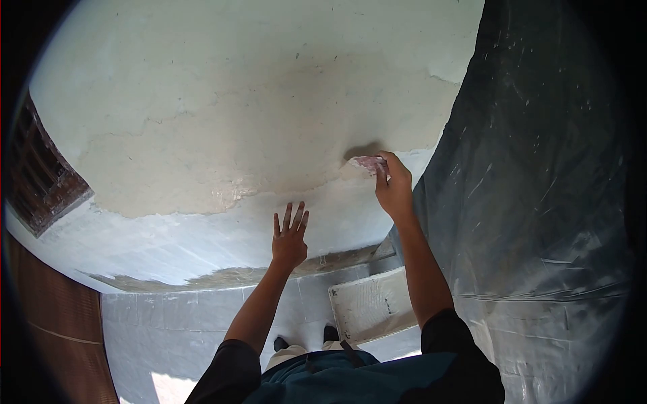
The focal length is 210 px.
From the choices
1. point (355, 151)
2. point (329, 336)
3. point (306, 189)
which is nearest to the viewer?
point (355, 151)

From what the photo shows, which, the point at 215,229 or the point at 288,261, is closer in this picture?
the point at 288,261

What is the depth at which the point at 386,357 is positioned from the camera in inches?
41.87

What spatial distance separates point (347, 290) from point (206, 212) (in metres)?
0.652

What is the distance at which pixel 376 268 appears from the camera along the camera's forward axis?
1.379 meters

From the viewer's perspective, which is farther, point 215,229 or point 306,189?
point 215,229

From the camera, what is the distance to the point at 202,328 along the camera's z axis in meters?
1.149

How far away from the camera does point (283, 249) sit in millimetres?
476

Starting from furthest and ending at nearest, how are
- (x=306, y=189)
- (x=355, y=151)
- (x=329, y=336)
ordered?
(x=329, y=336), (x=306, y=189), (x=355, y=151)

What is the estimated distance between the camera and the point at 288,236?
1.671 ft

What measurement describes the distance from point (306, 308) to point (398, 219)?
3.681 ft

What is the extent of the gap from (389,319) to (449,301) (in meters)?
0.554

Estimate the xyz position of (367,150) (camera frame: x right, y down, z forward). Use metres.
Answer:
(0.094, -0.120, 0.421)

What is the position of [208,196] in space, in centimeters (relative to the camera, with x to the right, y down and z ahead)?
(-26.7, -2.5, 43.1)

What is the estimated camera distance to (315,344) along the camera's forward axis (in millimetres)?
1089

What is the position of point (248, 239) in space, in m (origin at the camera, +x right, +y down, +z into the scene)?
(-0.252, 0.112, 0.668)

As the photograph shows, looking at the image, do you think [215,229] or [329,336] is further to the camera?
[329,336]

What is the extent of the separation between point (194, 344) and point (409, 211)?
5.368ft

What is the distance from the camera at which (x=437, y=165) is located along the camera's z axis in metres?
0.606

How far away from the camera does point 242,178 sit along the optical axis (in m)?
0.414

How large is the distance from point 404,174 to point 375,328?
2.327 ft

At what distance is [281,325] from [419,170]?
1215 millimetres

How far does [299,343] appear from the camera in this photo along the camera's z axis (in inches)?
42.95
